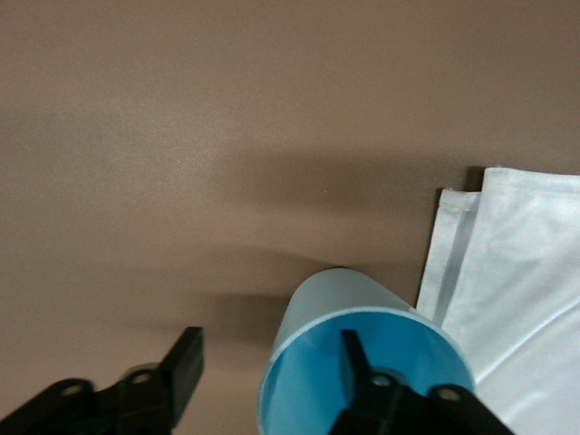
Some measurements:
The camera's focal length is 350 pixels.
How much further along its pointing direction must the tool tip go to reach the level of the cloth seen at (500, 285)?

3.3 cm

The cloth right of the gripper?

yep

